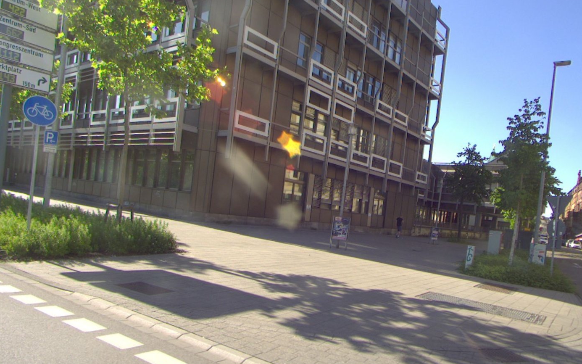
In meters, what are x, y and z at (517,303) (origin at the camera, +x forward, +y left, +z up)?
(8.75, -5.15, -2.64)

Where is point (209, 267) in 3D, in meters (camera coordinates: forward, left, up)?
(9.48, 1.83, -1.87)

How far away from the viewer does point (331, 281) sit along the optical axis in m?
9.14

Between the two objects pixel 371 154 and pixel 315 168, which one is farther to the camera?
pixel 371 154

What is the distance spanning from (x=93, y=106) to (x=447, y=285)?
25.1 metres

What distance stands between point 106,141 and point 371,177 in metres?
18.2

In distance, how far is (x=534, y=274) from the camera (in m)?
12.7

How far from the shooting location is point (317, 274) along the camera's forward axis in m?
9.92

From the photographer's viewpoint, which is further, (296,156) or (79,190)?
(79,190)

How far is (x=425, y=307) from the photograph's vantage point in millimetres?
7332

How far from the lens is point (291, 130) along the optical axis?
79.7ft

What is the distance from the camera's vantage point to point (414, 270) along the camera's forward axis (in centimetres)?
1257

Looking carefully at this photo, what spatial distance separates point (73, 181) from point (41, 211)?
2082cm

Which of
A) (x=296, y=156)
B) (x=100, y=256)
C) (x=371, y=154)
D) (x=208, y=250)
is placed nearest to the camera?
(x=100, y=256)

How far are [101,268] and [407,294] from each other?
6.18 metres

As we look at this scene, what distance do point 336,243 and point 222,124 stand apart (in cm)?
823

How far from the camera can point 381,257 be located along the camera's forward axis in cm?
1531

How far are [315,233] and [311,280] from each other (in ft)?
52.5

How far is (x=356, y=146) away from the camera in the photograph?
102 ft

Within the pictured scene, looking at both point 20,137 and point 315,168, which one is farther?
point 20,137

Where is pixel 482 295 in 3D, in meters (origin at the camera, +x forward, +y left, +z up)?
(9.35, -4.61, -2.61)

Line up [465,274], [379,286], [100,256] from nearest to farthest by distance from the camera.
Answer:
1. [379,286]
2. [100,256]
3. [465,274]

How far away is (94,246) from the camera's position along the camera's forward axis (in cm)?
1006
